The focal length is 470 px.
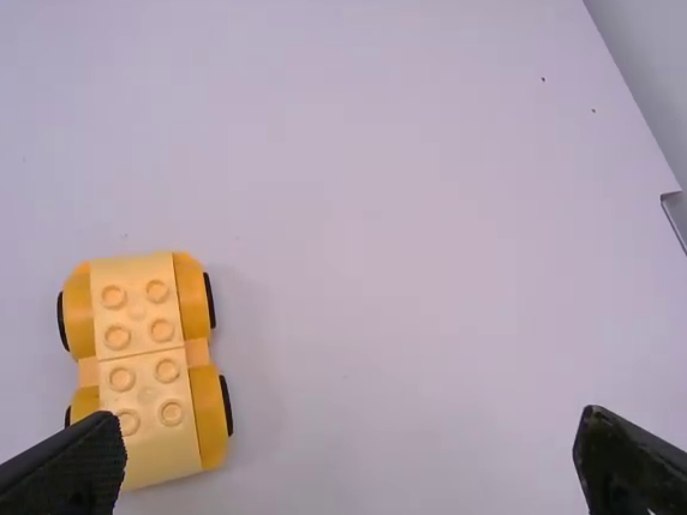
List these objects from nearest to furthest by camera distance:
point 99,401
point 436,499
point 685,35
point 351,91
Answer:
point 99,401
point 436,499
point 351,91
point 685,35

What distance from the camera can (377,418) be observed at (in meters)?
0.232

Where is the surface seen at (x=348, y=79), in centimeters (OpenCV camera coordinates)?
(0.4, -11.5, 30.6)

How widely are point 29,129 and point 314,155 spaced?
14.7cm

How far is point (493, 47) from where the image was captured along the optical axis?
360mm

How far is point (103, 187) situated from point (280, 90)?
118 millimetres

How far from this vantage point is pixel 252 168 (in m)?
0.263

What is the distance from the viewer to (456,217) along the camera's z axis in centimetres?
29.1

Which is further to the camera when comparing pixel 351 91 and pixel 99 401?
pixel 351 91

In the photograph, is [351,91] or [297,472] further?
[351,91]

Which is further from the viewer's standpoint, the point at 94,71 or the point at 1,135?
the point at 94,71

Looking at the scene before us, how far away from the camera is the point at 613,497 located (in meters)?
0.082

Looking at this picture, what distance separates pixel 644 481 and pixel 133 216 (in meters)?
0.228

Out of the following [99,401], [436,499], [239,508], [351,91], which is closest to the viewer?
[99,401]

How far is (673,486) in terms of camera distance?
0.066 m

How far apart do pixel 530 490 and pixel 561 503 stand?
0.020m

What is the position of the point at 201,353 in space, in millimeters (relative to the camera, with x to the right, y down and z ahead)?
(-60, 41, 199)

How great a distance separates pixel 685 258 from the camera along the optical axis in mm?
340

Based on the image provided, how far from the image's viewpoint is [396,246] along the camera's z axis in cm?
27.1

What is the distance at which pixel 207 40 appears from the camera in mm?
286

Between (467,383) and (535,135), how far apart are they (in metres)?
0.192

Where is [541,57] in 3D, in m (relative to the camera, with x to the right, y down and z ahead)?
(0.157, -0.160, 0.373)

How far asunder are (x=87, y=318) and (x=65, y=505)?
11.6 cm
